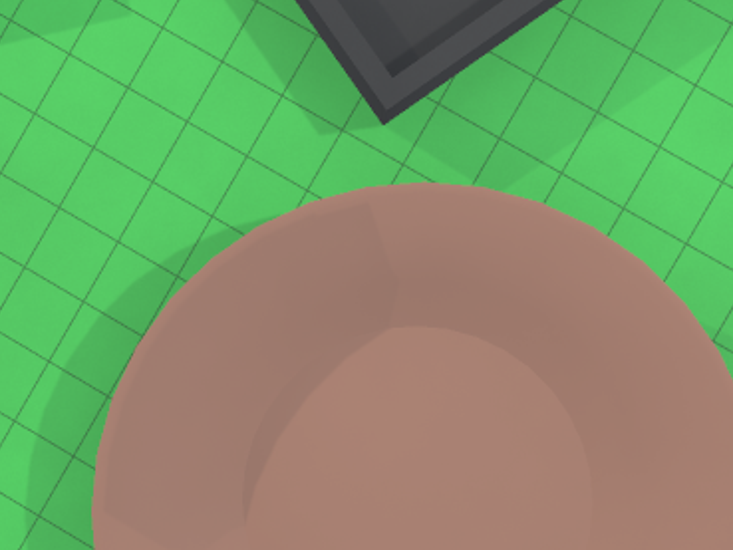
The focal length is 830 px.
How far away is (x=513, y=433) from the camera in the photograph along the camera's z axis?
0.245m

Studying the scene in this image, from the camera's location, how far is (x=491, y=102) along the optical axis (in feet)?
0.836

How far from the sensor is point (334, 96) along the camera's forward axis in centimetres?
25.3

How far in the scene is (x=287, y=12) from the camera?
0.254 metres

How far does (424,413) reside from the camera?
24.5 cm

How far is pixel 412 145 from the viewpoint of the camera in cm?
25.3

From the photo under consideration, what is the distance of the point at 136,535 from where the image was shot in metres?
0.225

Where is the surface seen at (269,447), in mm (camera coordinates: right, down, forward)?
(-29, 52, 243)

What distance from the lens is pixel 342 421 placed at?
0.244m

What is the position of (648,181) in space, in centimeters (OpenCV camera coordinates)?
(8.4, -2.8, 25.5)
